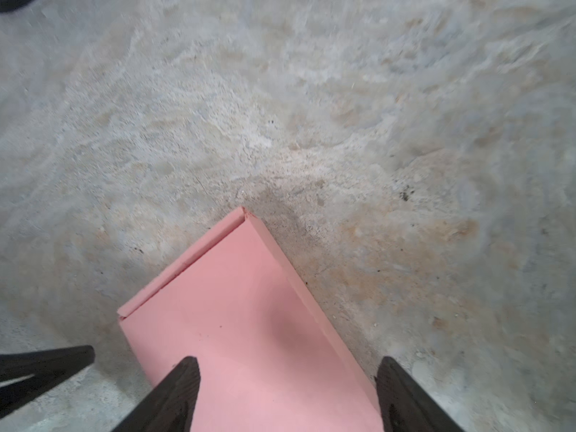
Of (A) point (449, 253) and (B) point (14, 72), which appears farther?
(B) point (14, 72)

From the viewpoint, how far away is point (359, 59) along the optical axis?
199 mm

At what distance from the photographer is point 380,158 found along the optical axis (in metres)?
0.185

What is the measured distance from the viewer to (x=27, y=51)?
245 mm

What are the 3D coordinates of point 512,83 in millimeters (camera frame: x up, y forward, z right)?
(87, 182, 158)

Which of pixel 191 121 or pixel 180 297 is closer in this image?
pixel 180 297

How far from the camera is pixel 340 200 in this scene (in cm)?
18.4

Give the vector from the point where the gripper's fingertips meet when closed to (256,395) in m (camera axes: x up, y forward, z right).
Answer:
(-0.037, 0.039, -0.015)

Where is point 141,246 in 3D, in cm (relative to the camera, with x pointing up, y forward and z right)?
(-2.4, 19.8, -12.1)

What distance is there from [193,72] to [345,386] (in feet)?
0.814

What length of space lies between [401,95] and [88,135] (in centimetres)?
26.9

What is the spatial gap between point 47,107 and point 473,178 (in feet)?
1.208

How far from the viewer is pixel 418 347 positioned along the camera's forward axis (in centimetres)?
16.1

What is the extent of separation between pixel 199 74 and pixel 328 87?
0.112 meters

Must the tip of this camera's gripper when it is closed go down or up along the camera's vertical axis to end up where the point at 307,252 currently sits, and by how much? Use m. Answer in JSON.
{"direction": "up", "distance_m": 0.030}

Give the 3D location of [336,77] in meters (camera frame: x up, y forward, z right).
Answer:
(0.101, 0.199, 0.038)

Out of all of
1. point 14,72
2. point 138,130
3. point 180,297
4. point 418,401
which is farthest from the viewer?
point 14,72

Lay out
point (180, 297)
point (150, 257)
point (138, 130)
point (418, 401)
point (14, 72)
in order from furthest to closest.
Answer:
point (14, 72) → point (138, 130) → point (150, 257) → point (180, 297) → point (418, 401)

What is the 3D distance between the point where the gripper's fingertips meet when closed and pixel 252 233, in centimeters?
7.2

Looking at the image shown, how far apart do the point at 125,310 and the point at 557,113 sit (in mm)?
309

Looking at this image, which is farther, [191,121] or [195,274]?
[191,121]

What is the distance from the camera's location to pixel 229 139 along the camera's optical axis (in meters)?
0.203

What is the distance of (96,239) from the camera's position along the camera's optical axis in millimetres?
204

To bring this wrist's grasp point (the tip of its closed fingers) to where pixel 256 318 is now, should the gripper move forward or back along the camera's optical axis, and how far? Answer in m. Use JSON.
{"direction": "forward", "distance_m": 0.045}

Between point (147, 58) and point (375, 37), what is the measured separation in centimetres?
19.6

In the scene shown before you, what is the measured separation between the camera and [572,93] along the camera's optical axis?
17.6 centimetres

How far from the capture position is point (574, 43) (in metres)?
0.181
